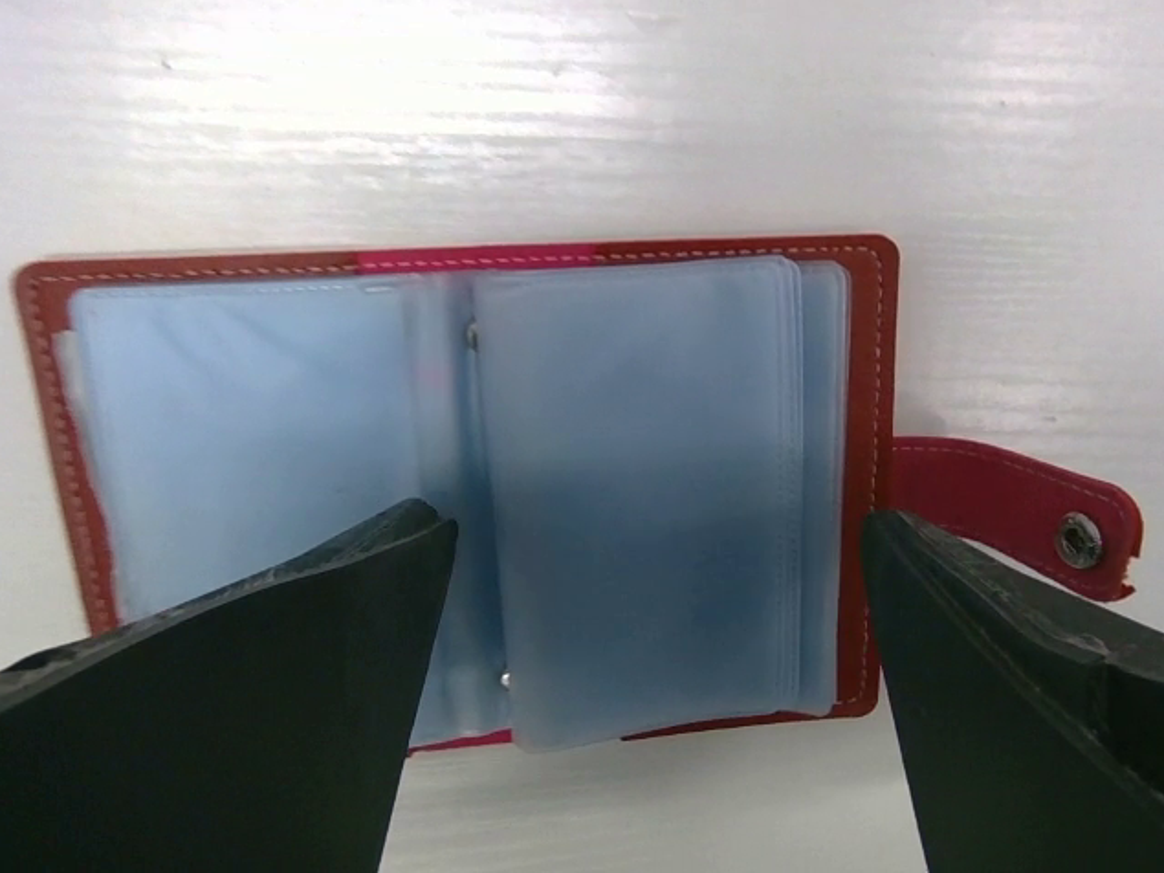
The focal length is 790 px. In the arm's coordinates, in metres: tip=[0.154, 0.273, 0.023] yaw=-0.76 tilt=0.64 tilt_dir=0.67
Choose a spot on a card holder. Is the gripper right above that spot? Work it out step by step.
Card holder: at (600, 400)
Where the gripper would land: (652, 521)
Error right in the picture ≈ -0.009 m
Error up in the picture ≈ 0.023 m
Picture right, in the arm's axes = (cos(yaw), sin(yaw)) = (cos(-0.76), sin(-0.76)) = (0.725, -0.689)
Picture up, in the arm's axes = (-sin(yaw), cos(yaw)) = (0.689, 0.725)
Move = error right × picture right + error up × picture up = -0.009 × (0.725, -0.689) + 0.023 × (0.689, 0.725) = (0.009, 0.023) m
Target = tip + move = (0.154, 0.273) + (0.009, 0.023) = (0.163, 0.296) m
Distance to move = √(0.009² + 0.023²) = 0.025 m
Lined up (within 0.02 m)? 0.025 ≥ 0.02, so no
